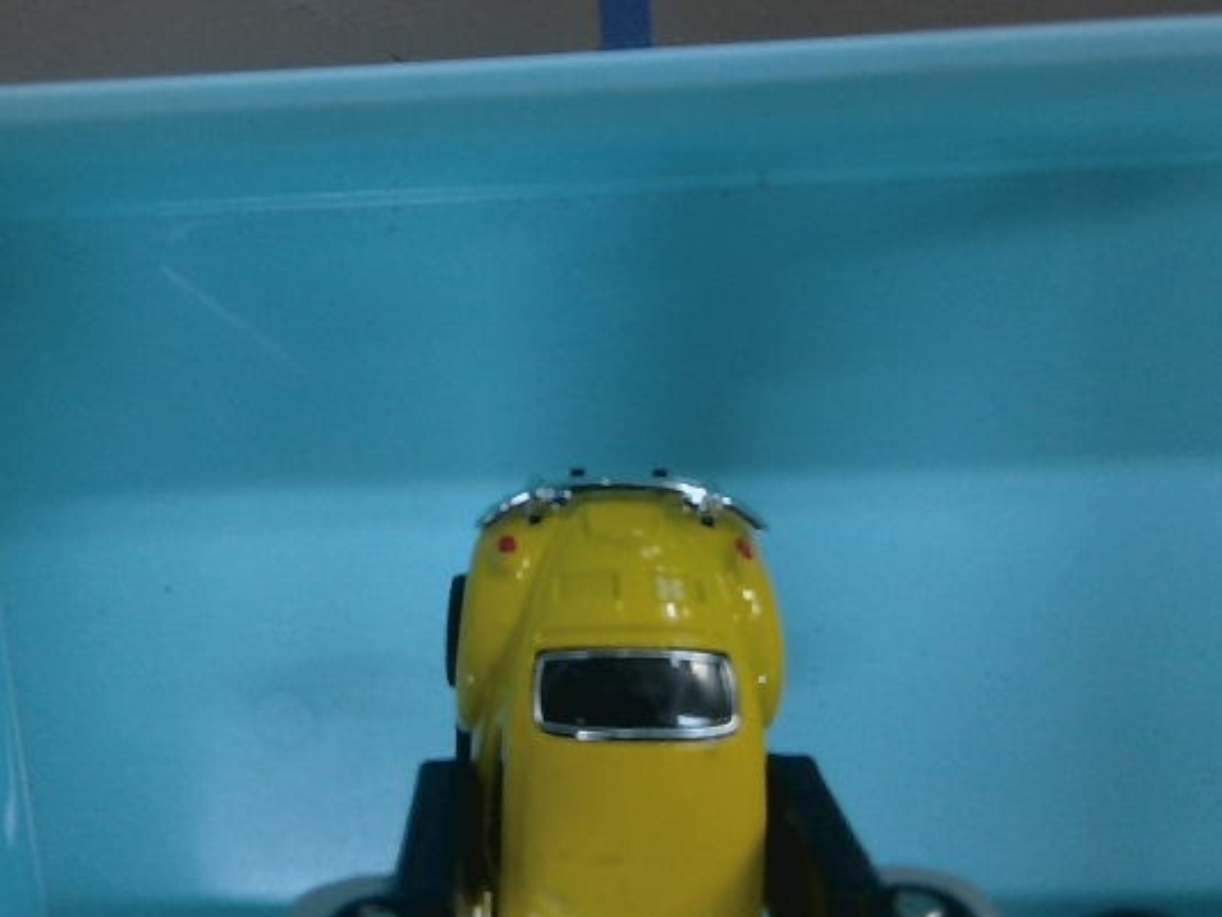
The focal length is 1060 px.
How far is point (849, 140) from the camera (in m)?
0.165
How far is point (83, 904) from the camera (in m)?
0.250
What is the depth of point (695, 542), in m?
0.148
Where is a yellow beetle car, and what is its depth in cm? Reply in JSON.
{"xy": [615, 624], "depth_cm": 13.8}
